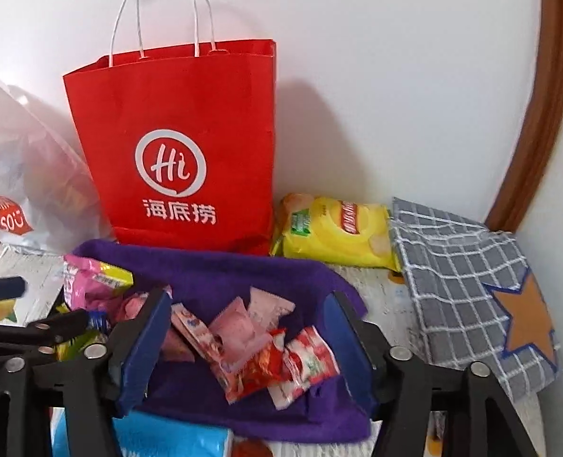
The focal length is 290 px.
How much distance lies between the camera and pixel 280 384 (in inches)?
10.13

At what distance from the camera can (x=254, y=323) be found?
30.1 centimetres

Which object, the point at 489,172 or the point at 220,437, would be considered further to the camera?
the point at 489,172

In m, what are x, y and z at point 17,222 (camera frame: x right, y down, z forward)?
(-0.377, -0.005, 0.294)

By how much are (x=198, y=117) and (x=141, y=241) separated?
0.206 metres

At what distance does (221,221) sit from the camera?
339 millimetres

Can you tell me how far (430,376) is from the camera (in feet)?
0.232

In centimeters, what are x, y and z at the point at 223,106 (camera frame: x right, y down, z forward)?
(-5.1, -11.0, 24.4)

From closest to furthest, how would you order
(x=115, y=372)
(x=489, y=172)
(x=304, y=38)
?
(x=115, y=372), (x=304, y=38), (x=489, y=172)

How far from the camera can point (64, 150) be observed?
0.319 meters

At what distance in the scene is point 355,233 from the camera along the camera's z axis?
0.398m

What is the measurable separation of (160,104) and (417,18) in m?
0.352

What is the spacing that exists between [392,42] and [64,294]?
0.545m

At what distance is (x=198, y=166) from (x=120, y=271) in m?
0.148

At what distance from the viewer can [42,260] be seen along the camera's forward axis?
35.5 cm

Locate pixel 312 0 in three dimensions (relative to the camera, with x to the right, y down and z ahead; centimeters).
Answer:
(4.8, -28.5, 28.4)

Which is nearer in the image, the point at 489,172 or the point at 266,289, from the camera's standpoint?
the point at 266,289

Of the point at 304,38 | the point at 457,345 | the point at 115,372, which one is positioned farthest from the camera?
the point at 304,38

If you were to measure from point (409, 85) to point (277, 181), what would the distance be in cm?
25.3

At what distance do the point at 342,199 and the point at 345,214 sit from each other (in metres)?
0.067

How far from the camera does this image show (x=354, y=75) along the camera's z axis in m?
0.351

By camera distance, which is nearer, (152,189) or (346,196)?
(152,189)

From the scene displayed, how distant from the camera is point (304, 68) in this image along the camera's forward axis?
34.5 centimetres
